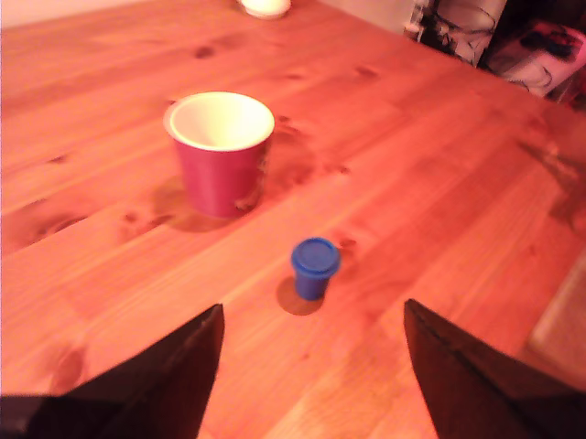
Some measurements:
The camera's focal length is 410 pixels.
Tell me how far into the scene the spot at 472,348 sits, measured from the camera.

9.3 centimetres.

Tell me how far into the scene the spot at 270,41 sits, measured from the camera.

63.2 centimetres.

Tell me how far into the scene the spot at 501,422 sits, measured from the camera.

7.4 centimetres.

